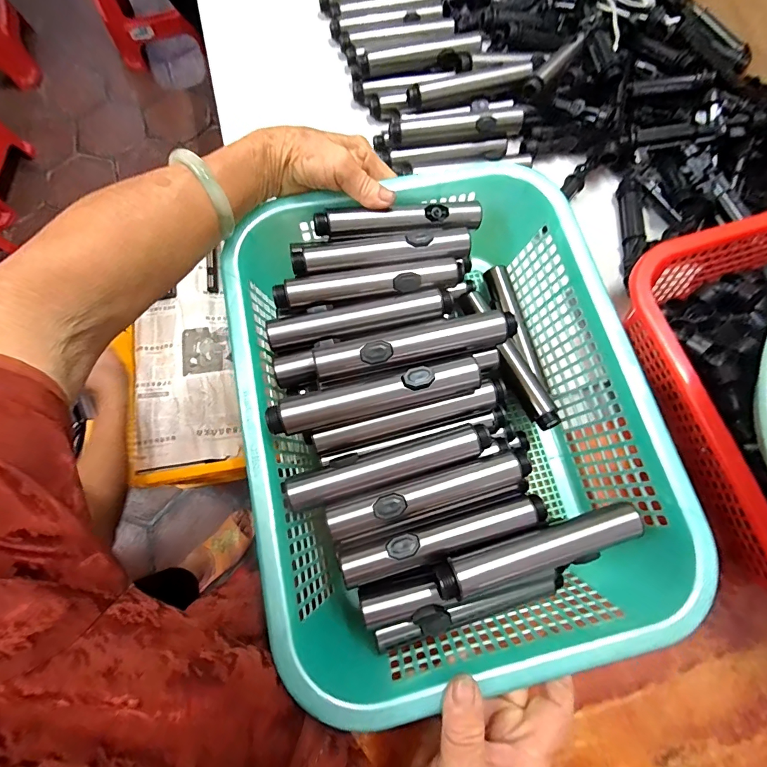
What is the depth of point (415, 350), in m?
0.270
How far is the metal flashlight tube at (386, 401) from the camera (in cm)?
27.1
